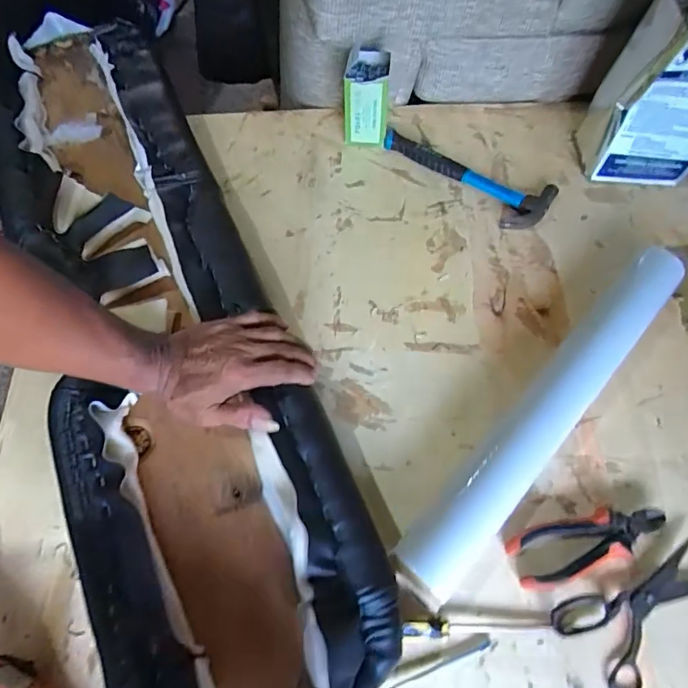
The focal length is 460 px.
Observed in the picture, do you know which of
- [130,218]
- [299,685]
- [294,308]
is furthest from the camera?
[294,308]

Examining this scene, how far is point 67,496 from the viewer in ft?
1.40

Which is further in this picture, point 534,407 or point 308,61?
point 308,61

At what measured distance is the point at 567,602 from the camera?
464 millimetres

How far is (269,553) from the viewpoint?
399 mm

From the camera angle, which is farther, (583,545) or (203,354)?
(583,545)

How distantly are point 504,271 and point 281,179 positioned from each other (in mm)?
357

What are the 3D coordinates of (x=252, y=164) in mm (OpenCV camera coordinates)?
(-141, -277, 713)

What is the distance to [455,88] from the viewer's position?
736mm

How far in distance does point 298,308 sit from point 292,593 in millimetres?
342

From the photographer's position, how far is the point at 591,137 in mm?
668

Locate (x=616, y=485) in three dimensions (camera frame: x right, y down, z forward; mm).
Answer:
(306, 159, 519)

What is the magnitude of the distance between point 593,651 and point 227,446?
1.340 feet

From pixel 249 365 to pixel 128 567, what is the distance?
7.97 inches

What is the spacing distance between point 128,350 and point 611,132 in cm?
67.1

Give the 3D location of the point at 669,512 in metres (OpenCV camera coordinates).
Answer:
(0.355, 0.184, 0.502)

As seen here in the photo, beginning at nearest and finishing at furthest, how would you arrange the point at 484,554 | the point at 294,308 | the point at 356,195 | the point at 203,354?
the point at 203,354 < the point at 484,554 < the point at 294,308 < the point at 356,195

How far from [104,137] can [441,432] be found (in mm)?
560

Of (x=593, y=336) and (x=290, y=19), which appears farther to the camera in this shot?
(x=290, y=19)

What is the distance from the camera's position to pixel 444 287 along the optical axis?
62.3 cm

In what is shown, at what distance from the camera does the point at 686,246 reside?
0.65 meters

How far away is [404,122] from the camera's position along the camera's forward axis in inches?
29.14

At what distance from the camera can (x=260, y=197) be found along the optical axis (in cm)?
68.7
